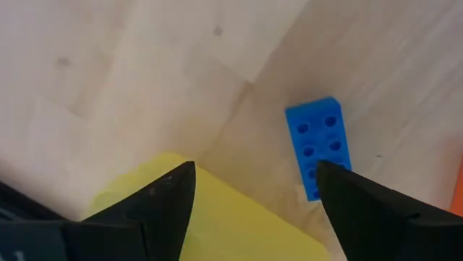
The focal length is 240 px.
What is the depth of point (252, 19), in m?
0.143
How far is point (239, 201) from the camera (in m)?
0.183
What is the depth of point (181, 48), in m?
0.155
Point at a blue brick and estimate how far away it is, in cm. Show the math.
Location: (314, 118)
Edge pixels: (295, 155), (347, 142)
Span in the image = √((347 - 295)² + (155 - 142)²) = 54 px
True span ≈ 3.2 cm
Distance from the camera = focal length · true span / span in the image = 240 · 3.2 / 54 = 14.2 cm
